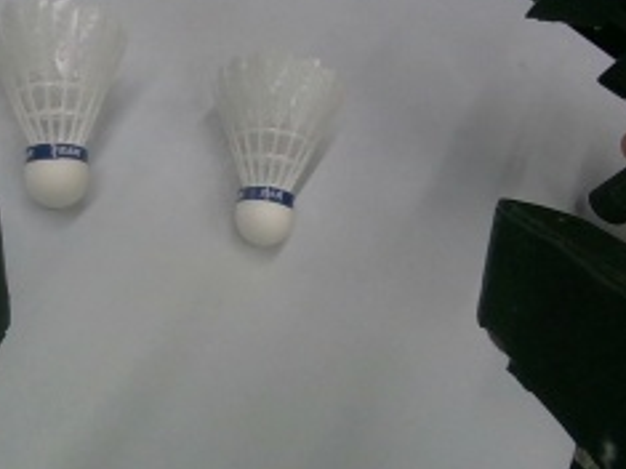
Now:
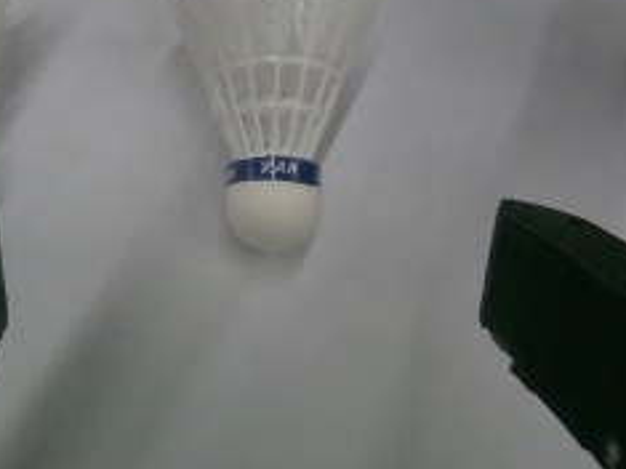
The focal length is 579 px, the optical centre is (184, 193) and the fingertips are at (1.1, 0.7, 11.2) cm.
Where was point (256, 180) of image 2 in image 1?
[255, 200]
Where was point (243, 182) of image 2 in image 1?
[247, 200]
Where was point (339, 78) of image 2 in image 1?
[312, 146]
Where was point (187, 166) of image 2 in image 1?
[212, 188]
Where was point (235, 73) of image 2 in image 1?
[251, 135]
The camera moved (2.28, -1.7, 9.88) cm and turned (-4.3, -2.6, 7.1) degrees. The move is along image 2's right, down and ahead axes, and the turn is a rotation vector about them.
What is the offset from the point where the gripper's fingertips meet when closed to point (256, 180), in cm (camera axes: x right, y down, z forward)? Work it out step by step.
Match in image 1: (255, 200)
Lens distortion: small
Without the rotation = (255, 200) rotated by (4.3, 2.6, -7.1) degrees = (280, 146)
Parallax in y = 146 - 180 = -34 px
Pixels from centre = 146 - 193 = -47 px
Depth = (focal length * move down - pixels from centre * move ahead) / parallax = (579 * (-1.7) - (-47) * 9.88) / (-34) = (-984.3 - (-464.36)) / (-34) = -519.94 / (-34) = 15.3 cm
Right of the camera = (x - centre x) * depth / focal length = (256 - 184) * 15.3 / 579 = 1.9 cm
Down from the camera = (y - centre y) * depth / focal length = (180 - 193) * 15.3 / 579 = -0.3 cm
From the fingertips = (right, down, depth) - fingertips = (1.9, -0.3, 15.3) - (1.1, 0.7, 11.2) = (0.8, -1.0, 4.1) cm
Would the fingertips close on that exact spot? no
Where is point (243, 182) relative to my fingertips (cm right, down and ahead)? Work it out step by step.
Match in image 1: (247, 200)
Lens distortion: small
Without the rotation = (247, 200) rotated by (4.3, 2.6, -7.1) degrees = (272, 147)
Parallax in y = 147 - 182 = -35 px
Pixels from centre = 147 - 193 = -46 px
Depth = (focal length * move down - pixels from centre * move ahead) / parallax = (579 * (-1.7) - (-46) * 9.88) / (-35) = (-984.3 - (-454.48)) / (-35) = -529.82 / (-35) = 15.1 cm
Right of the camera = (x - centre x) * depth / focal length = (243 - 184) * 15.1 / 579 = 1.5 cm
Down from the camera = (y - centre y) * depth / focal length = (182 - 193) * 15.1 / 579 = -0.3 cm
From the fingertips = (right, down, depth) - fingertips = (1.5, -0.3, 15.1) - (1.1, 0.7, 11.2) = (0.4, -1.0, 3.9) cm
Would the fingertips close on that exact spot? no
